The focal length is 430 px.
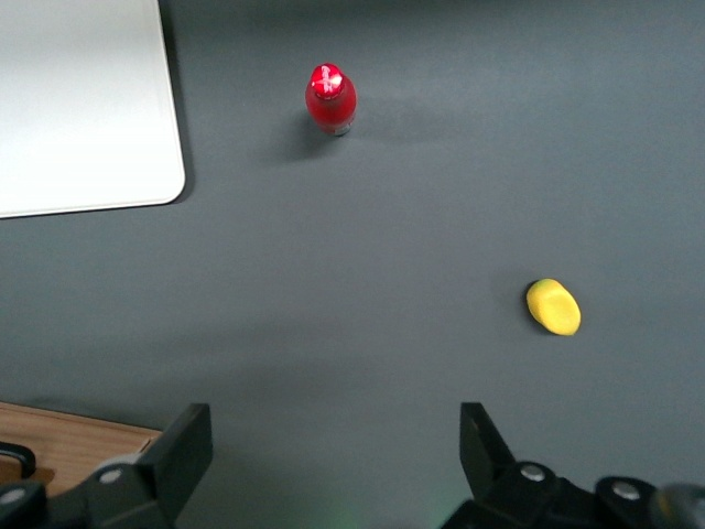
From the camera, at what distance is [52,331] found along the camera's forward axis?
0.58 metres

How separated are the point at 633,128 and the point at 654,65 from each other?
0.08 m

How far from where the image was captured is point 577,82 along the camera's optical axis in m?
0.54

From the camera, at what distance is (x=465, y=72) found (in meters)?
0.54

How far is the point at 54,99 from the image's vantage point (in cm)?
52.6

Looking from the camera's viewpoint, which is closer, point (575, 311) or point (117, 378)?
point (575, 311)

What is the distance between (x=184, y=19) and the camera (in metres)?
0.52

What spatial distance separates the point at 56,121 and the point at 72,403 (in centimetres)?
38.5

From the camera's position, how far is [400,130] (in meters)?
0.55

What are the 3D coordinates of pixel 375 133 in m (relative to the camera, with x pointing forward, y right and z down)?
(0.547, 0.023, -0.169)

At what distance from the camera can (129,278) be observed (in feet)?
1.87

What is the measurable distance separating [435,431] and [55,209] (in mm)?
605

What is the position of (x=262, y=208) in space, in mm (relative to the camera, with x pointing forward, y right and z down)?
(559, -125, -74)

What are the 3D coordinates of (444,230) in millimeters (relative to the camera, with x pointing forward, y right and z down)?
(572, 117, -46)

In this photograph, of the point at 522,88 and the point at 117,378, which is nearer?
the point at 522,88

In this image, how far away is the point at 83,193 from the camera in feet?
1.79

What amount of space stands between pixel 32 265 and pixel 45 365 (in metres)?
0.14

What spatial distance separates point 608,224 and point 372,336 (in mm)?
359

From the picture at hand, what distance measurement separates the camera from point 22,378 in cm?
58.8

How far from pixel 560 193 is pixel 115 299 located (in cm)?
61.9

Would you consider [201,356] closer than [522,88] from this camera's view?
No
